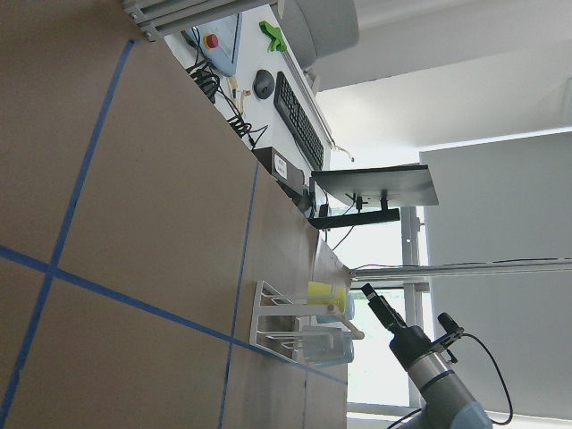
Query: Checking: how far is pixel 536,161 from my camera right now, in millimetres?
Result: about 2586 millimetres
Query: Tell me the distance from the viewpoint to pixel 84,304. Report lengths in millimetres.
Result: about 479 millimetres
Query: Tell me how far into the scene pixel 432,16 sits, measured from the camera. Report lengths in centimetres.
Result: about 233.1 centimetres
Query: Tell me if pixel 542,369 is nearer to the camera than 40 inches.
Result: no
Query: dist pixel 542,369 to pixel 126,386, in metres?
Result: about 2.377 metres
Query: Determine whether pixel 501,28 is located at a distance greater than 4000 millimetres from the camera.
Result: no
